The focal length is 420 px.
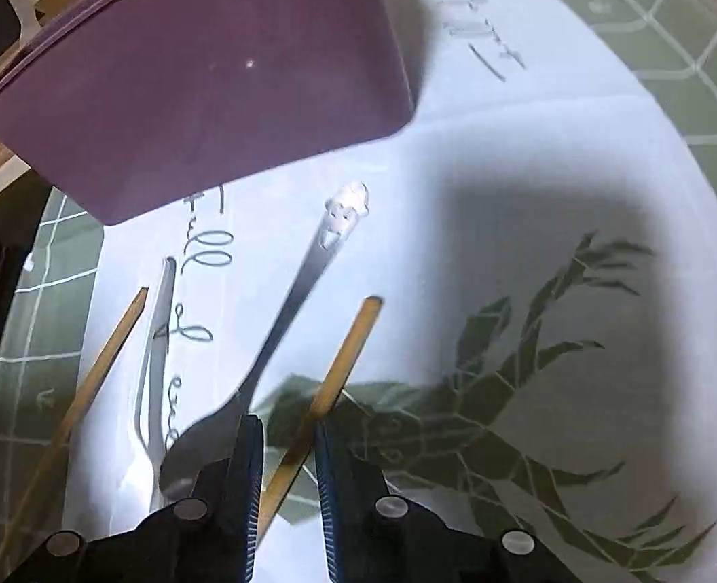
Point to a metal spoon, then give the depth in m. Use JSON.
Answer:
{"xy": [278, 327], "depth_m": 0.150}

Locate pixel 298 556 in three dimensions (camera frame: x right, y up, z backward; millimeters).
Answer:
(-16, -82, -111)

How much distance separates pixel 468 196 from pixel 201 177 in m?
0.121

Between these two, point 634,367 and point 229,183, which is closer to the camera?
point 634,367

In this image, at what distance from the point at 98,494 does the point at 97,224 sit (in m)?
0.155

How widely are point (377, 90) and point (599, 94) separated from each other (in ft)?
0.360

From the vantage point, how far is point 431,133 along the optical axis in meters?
0.172

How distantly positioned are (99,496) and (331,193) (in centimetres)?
16.3

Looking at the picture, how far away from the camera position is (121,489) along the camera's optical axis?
13.5cm

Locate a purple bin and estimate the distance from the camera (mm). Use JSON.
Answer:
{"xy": [208, 85], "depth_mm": 140}

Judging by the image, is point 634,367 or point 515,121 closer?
point 634,367

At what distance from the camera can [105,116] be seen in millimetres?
141

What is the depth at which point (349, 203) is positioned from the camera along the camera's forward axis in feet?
0.544

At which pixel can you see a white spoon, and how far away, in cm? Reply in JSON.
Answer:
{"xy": [142, 394], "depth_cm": 15.3}

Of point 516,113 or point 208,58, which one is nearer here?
point 208,58

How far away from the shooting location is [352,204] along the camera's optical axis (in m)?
0.165

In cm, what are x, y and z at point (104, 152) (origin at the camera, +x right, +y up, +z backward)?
(-11.3, 6.7, -15.9)

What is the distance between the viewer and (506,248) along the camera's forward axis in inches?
5.53

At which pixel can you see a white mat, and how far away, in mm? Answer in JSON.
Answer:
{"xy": [527, 167], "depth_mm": 152}

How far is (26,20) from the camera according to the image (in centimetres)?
22.3

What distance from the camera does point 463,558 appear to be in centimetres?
6.7
